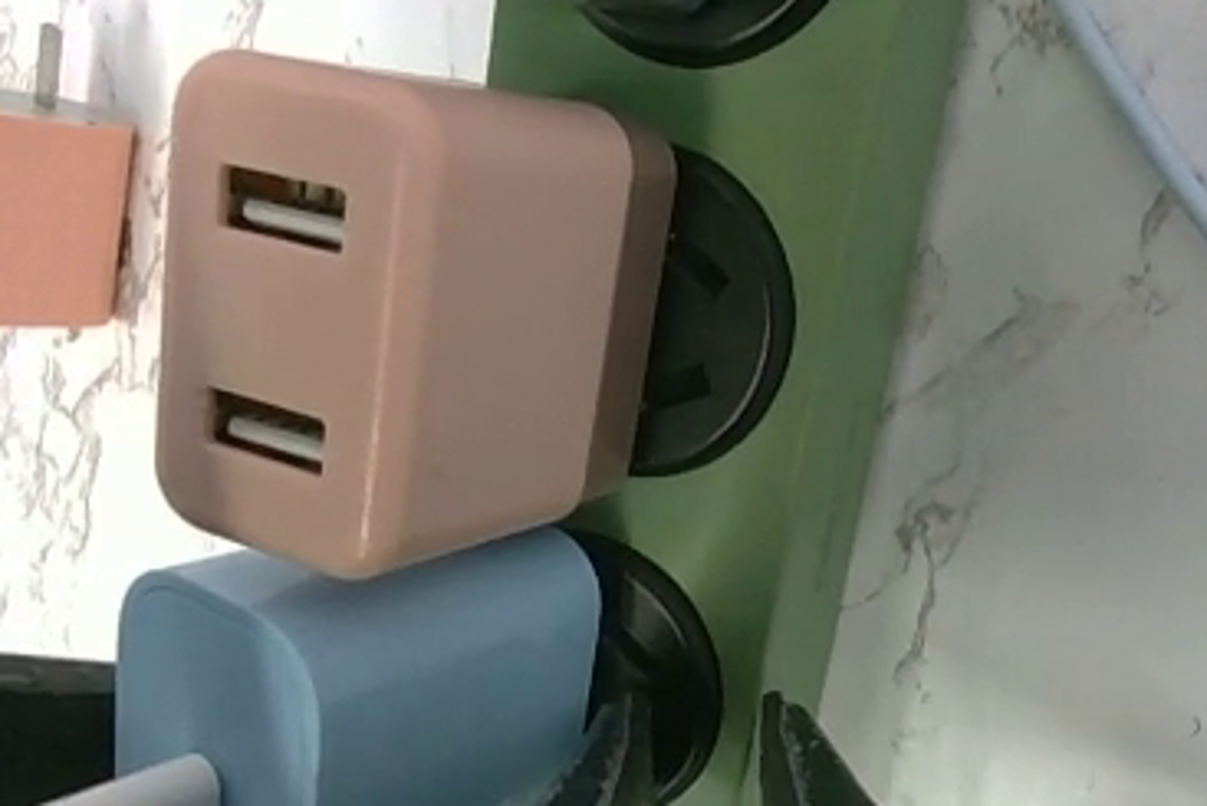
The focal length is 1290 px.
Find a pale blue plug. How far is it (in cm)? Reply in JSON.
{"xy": [363, 715], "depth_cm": 11.5}
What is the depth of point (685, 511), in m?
0.145
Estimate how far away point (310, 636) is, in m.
0.112
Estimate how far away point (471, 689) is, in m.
0.127
